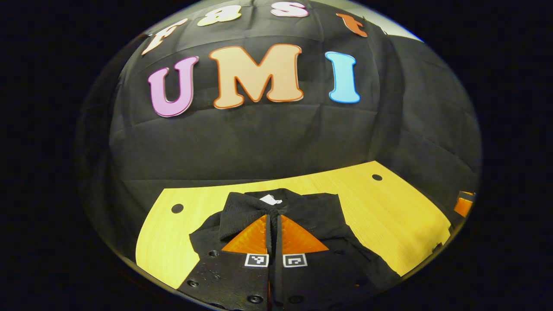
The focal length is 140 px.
Tell me the distance between point x=344, y=84 and point x=302, y=249. Report lengths in mm. Use a full sentence. Answer: The distance from point x=344, y=84 to point x=302, y=249 is 621 millimetres.
Identify whichever of point x=383, y=192 and point x=335, y=121 lies farther from the camera. Use a full sentence. Answer: Comparing how far point x=383, y=192 and point x=335, y=121 are from the camera, the farther is point x=335, y=121.
Give me the range from the camera to point x=302, y=249. Report lengths in mm. Use a full sentence. Answer: From the look of it, point x=302, y=249 is 73 millimetres from the camera.
So how far away from us is point x=213, y=120 in this picture, in mm? Use a full sentence. Answer: The z-distance from the camera to point x=213, y=120 is 483 millimetres.
I want to know how far point x=328, y=206 is from the camera. Report lengths in mm. Use a full sentence. Answer: The estimated depth of point x=328, y=206 from the camera is 361 millimetres.
From where this photo was taken, how far away is point x=344, y=84, in mm? Use a full sentence. Answer: The distance from the camera to point x=344, y=84 is 447 millimetres.
